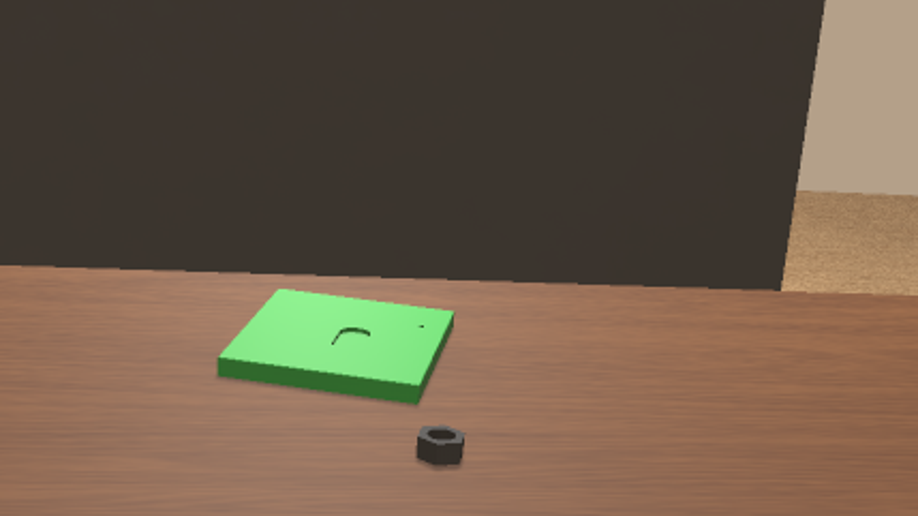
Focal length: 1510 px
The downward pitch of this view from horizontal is 16 degrees.
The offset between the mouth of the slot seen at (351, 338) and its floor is 0.3 cm.
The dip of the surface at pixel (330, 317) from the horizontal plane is 0 degrees.
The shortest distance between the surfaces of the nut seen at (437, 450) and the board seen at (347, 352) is 6.5 cm.
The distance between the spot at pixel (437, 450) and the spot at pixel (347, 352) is 15.3 cm.
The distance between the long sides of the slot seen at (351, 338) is 2.1 cm.
